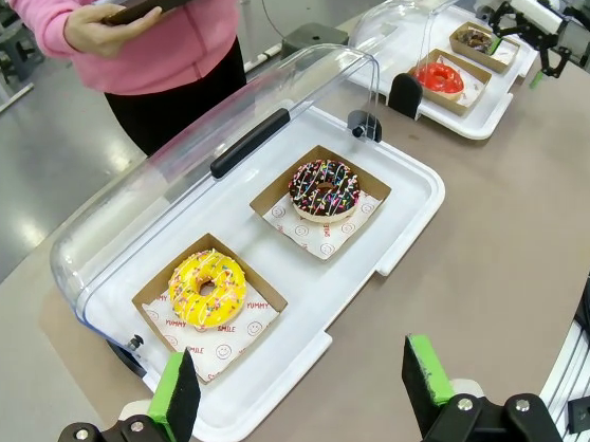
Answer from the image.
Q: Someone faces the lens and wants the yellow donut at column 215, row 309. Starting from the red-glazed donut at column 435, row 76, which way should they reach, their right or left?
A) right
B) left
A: A) right
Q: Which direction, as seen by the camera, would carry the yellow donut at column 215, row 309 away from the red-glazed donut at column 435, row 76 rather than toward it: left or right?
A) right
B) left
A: B) left
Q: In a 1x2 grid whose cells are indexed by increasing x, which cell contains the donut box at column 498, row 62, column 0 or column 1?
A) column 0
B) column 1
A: B) column 1
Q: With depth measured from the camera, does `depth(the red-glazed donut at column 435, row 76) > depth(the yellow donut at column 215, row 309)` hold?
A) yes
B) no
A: A) yes
